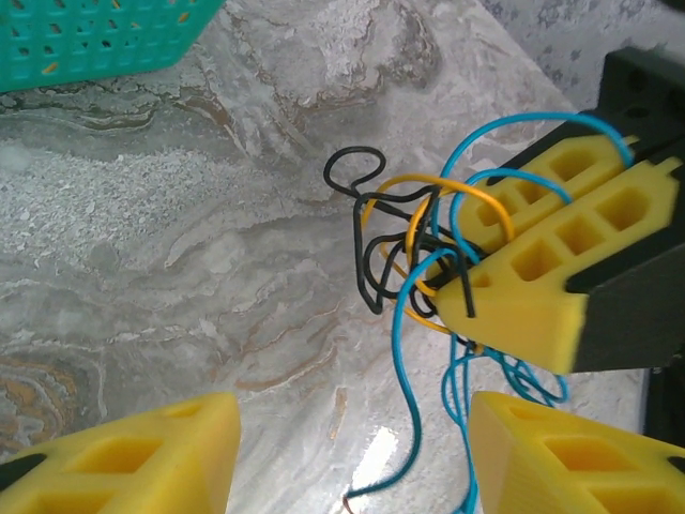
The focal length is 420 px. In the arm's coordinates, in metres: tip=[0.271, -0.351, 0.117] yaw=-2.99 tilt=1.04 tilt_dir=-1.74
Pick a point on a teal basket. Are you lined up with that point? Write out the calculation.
Teal basket: pixel (56, 42)
Where the gripper would land if it went straight down: (236, 450)
Gap right in the image ≈ -0.100 m
Gap up in the image ≈ 0.134 m
Image right, in the arm's axes = (cos(yaw), sin(yaw)) = (cos(-2.99), sin(-2.99)) = (-0.989, -0.151)
Image up, in the arm's axes = (-sin(yaw), cos(yaw)) = (0.151, -0.989)
Move = gap right × image right + gap up × image up = -0.100 × (-0.989, -0.151) + 0.134 × (0.151, -0.989) = (0.119, -0.117) m
Target = tip + move = (0.271, -0.351) + (0.119, -0.117) = (0.390, -0.468) m
Length of the move = √(0.119² + (-0.117)²) = 0.167 m
Lined up (within 0.02 m)? 0.167 ≥ 0.02, so no
